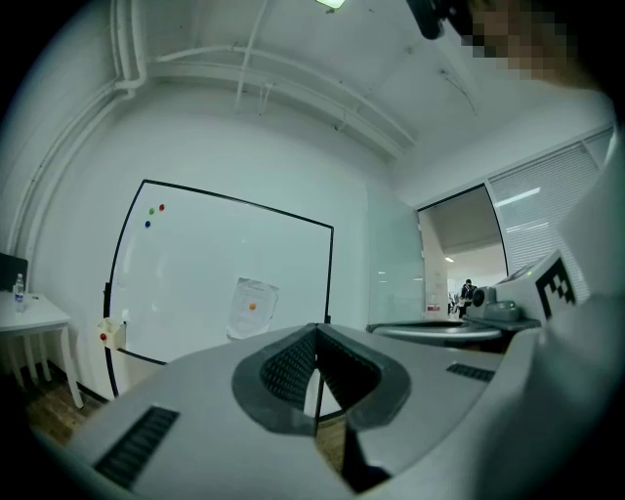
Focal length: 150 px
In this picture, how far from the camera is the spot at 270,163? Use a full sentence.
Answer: In camera coordinates, the spot at 270,163 has a depth of 116 centimetres.
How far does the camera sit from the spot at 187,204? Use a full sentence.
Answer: The estimated depth of the spot at 187,204 from the camera is 57 centimetres.
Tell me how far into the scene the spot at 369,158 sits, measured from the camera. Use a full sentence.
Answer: The camera sees the spot at 369,158 at a depth of 191 centimetres.
